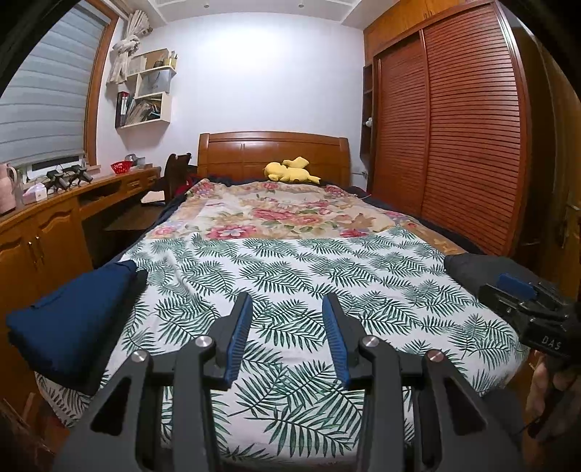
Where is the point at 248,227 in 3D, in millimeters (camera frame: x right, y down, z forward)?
(-175, -61, 961)

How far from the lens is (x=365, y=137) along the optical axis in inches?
78.20

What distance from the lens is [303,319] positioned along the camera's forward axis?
1.452 ft

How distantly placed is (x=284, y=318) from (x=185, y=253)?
1.344 ft

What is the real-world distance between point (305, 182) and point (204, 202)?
0.875 m

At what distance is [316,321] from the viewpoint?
0.439 m

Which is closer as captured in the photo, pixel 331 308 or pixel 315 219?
pixel 331 308

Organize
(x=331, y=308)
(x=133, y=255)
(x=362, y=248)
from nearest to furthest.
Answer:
(x=331, y=308) → (x=133, y=255) → (x=362, y=248)

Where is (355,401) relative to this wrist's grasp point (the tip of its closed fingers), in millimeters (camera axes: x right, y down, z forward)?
(96, 194, 119)

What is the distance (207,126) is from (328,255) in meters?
1.816

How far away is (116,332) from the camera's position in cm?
30.1

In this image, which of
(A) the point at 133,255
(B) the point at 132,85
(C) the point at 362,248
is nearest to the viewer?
(A) the point at 133,255

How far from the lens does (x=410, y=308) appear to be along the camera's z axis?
47.1 cm

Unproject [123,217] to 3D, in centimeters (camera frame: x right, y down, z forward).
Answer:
(-117.7, -17.5, 126.6)

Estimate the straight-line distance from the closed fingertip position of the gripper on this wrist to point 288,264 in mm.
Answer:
549

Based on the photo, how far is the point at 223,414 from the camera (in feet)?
0.722

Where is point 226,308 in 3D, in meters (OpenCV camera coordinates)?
(-0.133, 0.144, 0.454)

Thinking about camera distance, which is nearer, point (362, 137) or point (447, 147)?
point (447, 147)

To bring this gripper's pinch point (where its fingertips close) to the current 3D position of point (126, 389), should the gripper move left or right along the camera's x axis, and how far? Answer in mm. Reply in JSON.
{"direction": "left", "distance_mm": 59}

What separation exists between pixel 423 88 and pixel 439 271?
1.190 metres

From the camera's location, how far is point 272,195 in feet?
5.237

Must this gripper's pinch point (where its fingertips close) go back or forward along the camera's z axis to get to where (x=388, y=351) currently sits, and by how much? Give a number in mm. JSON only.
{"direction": "back", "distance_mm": 57}

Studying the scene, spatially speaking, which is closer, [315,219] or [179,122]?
[315,219]

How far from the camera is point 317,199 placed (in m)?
1.564

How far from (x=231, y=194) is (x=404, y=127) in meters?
1.345

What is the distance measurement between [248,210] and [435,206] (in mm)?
1089

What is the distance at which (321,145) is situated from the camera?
6.537 feet
